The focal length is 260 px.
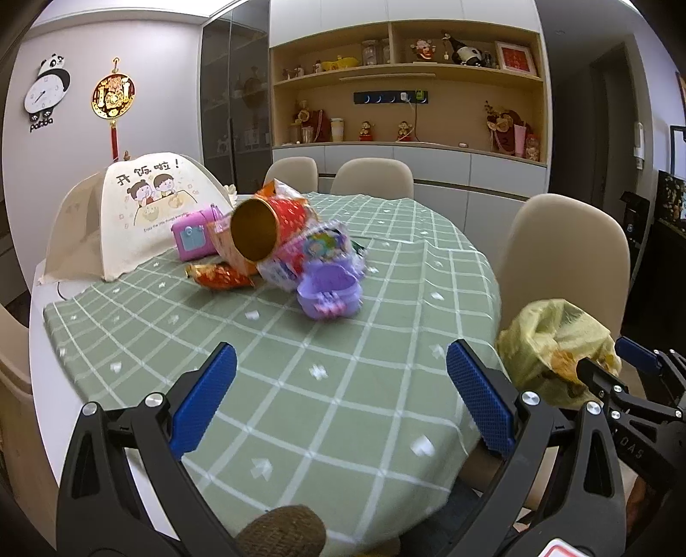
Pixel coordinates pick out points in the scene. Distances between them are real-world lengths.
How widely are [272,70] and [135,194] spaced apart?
1495 mm

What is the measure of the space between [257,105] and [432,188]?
1340 millimetres

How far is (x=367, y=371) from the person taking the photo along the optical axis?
212 mm

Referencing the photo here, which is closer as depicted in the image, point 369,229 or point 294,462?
point 294,462

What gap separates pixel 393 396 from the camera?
0.187 meters

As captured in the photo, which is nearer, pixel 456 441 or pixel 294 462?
pixel 294 462

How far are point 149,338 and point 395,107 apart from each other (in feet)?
5.614

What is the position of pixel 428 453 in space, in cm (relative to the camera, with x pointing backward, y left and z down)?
(-14.1, -6.0, 12.2)

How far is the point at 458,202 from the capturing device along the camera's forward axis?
48.95 inches

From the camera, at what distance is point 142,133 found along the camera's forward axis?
4.549ft

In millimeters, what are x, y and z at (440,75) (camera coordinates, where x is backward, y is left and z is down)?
(-1114, -572, -1135)

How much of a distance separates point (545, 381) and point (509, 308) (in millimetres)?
392

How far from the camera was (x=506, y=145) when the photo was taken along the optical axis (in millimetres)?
1168

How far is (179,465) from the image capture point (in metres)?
0.041

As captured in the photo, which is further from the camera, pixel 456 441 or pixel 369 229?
pixel 369 229

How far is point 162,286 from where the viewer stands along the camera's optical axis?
1.108ft

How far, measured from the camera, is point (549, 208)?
0.516 m
